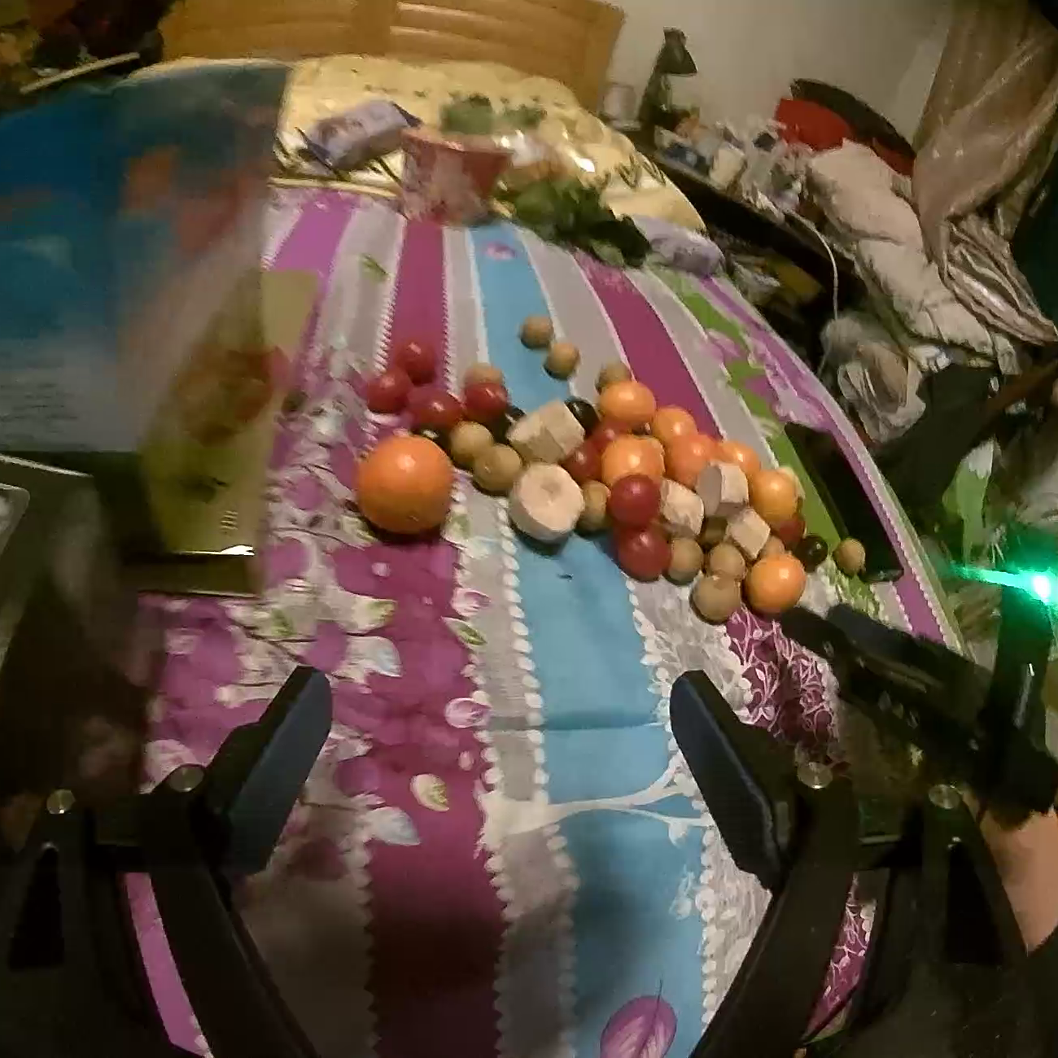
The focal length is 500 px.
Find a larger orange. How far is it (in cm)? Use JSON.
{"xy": [403, 483], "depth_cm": 20.4}
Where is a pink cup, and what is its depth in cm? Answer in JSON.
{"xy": [454, 175], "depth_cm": 42.1}
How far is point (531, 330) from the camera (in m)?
0.354
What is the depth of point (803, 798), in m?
0.063
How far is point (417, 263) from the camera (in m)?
0.400
